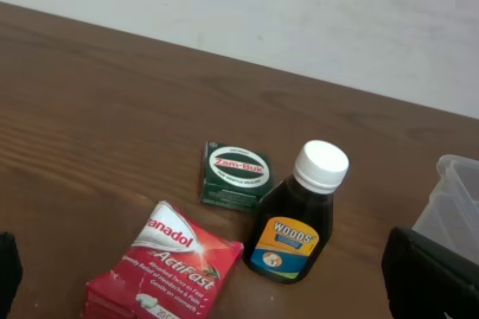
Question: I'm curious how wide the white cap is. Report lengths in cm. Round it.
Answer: 3 cm

